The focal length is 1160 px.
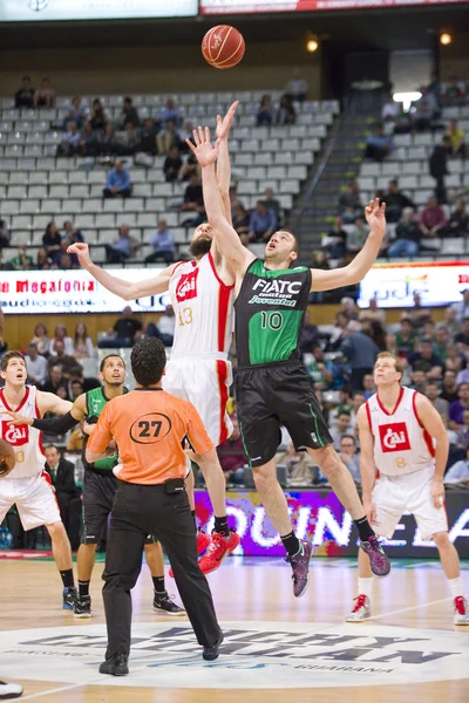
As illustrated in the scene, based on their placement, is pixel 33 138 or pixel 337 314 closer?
pixel 337 314

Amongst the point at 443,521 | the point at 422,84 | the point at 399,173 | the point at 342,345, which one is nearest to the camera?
the point at 443,521

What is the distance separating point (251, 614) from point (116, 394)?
6.62ft

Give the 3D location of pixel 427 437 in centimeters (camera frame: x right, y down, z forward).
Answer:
(146, 65, 873)

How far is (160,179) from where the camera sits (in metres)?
23.0

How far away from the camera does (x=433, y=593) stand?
1003cm

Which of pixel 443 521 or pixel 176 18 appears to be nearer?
pixel 443 521

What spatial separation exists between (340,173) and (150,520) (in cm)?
1709

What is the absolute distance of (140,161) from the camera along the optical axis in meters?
23.4

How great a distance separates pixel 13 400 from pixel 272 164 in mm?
14138

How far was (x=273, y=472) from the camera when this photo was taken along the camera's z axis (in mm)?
7652

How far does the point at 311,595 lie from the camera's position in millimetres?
9797

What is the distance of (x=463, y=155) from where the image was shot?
21.0 metres

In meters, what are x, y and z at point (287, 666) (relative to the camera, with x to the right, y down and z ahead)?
(0.29, 1.74, 6.38)

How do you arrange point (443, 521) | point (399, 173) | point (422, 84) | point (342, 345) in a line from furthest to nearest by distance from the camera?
1. point (422, 84)
2. point (399, 173)
3. point (342, 345)
4. point (443, 521)

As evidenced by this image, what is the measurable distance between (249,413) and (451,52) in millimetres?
20408

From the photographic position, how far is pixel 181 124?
2416 centimetres

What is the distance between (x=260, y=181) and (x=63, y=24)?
5812 mm

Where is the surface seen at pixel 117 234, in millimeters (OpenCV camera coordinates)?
(-2187, -2187, 21656)

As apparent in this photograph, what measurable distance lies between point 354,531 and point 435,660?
6.73m

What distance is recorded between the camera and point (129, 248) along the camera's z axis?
20.7 m

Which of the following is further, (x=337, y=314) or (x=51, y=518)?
(x=337, y=314)

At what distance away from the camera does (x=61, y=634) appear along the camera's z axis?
767 centimetres
